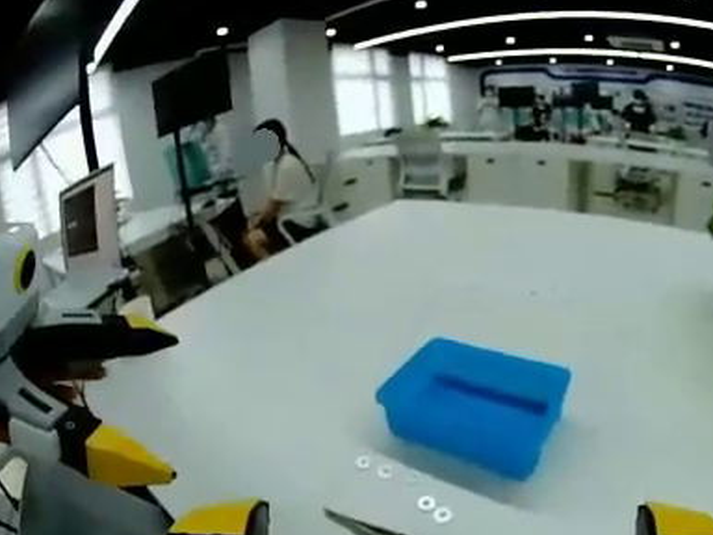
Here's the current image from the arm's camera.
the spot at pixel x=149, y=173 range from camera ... 394.8 centimeters
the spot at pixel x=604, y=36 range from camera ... 408.2 centimeters
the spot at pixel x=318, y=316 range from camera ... 66.7 centimeters
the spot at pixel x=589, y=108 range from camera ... 440.3 centimeters
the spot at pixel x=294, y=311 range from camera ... 70.2 centimeters
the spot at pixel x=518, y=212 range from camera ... 106.7 centimeters
